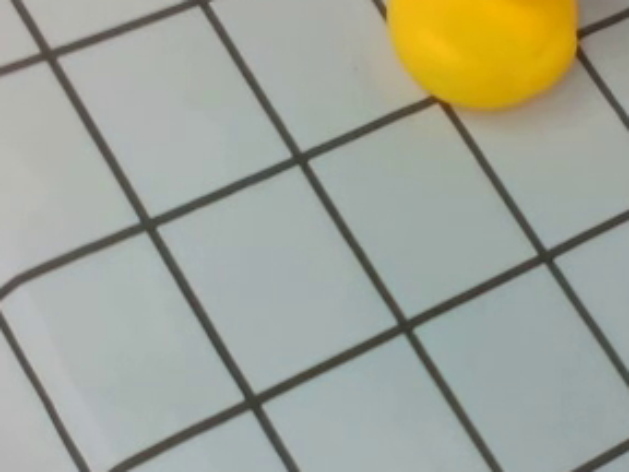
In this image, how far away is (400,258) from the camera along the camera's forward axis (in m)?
0.303

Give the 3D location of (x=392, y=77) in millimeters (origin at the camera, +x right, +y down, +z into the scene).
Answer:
(19, -39, 330)

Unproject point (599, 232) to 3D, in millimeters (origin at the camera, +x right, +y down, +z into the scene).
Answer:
(67, -1, 309)

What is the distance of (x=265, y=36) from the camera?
33.2 centimetres

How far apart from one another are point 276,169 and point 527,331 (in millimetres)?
70

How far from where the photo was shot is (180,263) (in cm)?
29.7

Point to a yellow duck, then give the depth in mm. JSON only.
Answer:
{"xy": [492, 5], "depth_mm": 312}

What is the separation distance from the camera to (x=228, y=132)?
0.318 m

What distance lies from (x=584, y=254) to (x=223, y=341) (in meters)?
0.086

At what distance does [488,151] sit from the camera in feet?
1.046

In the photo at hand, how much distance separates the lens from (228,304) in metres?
0.293

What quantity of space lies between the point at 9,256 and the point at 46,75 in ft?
0.157

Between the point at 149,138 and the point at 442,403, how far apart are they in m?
0.094

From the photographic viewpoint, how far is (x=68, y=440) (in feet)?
0.915

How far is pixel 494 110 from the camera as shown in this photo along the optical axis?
32.6cm
